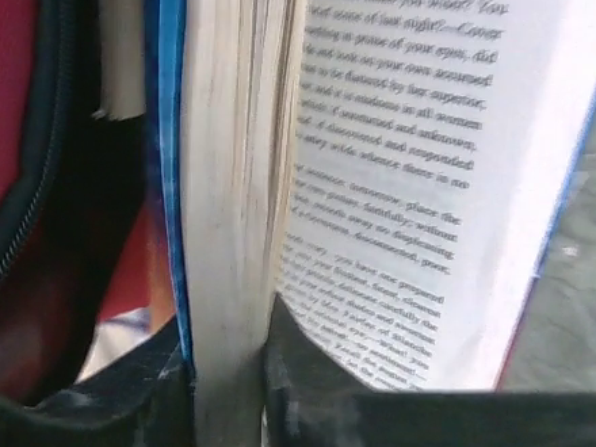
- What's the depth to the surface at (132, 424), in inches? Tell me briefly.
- The camera is 2.1 inches from the surface at (132, 424).
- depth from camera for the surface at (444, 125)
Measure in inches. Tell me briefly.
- Its depth is about 6.2 inches.
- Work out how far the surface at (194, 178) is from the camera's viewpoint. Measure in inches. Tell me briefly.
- About 3.3 inches.
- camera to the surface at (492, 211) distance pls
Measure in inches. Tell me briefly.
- The surface at (492, 211) sits about 6.1 inches away.
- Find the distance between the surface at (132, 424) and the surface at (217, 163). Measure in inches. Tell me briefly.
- Straight line: 1.7 inches.
